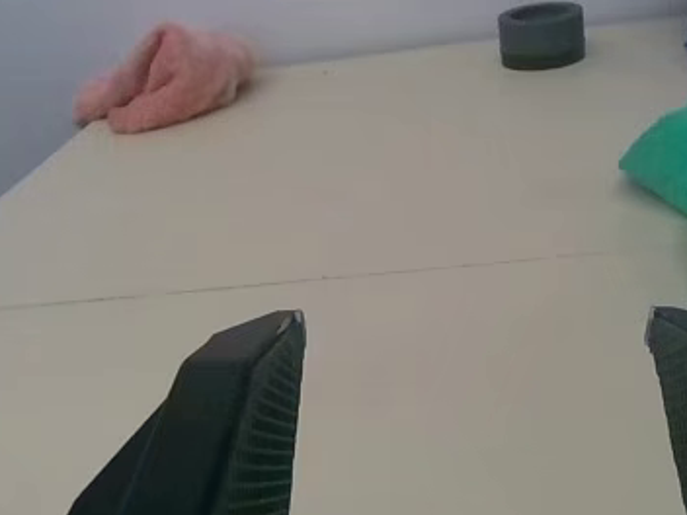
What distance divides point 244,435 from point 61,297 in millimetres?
336

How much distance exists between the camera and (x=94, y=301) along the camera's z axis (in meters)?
0.372

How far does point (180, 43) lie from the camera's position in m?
0.602

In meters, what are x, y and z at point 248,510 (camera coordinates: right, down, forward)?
(-0.009, 0.024, 0.073)

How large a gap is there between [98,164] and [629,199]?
0.371 meters

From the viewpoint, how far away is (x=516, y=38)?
22.09 inches

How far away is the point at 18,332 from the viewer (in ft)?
1.191

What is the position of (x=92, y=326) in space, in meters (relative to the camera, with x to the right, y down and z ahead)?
(-0.110, 0.031, 0.352)

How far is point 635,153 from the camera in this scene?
0.345 meters

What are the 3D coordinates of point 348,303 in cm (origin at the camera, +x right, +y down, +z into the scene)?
(0.2, 1.9, 31.8)

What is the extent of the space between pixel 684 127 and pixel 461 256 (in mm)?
116

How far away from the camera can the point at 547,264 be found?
314 millimetres

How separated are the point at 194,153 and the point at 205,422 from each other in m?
0.482

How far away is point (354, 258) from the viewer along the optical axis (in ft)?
1.159

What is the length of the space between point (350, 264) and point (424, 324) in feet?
0.222

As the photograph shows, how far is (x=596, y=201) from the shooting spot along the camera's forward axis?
0.355 meters

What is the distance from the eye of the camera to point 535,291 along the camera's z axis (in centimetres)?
29.7
